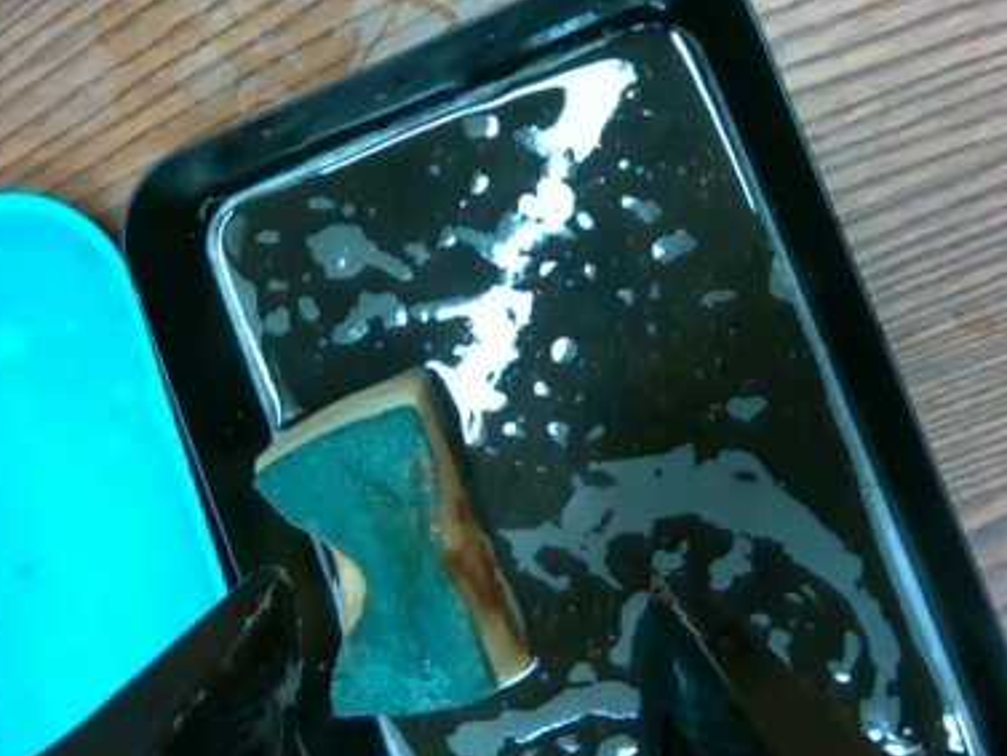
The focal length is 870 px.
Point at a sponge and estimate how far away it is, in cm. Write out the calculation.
Location: (393, 546)
Edges: (337, 404), (443, 709)
Apparent size = √((443 - 337)² + (709 - 404)²) = 323 px
Actual size ≈ 9.3 cm
Depth = focal length × actual size / apparent size = 870 × 9.3 / 323 = 25.0 cm
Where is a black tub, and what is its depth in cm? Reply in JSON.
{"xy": [848, 439], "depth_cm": 25.2}
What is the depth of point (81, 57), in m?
0.299
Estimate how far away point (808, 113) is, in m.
0.256
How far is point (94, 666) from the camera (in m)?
0.296
